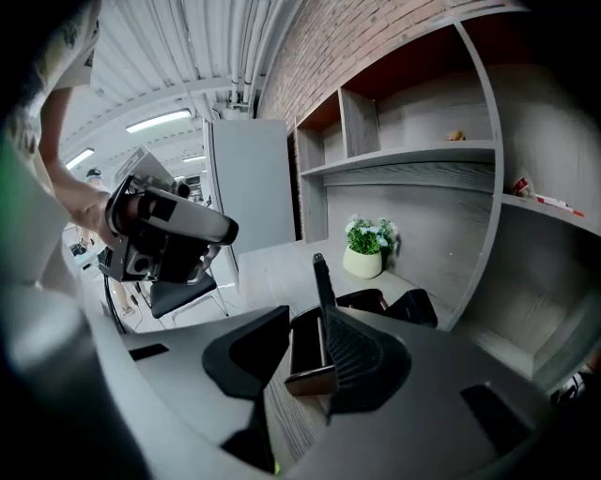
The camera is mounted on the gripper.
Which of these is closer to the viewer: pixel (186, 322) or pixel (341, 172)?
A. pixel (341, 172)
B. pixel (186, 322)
A. pixel (341, 172)
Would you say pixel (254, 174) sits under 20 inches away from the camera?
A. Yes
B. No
B. No
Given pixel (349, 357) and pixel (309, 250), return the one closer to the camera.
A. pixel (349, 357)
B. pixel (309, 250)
A. pixel (349, 357)
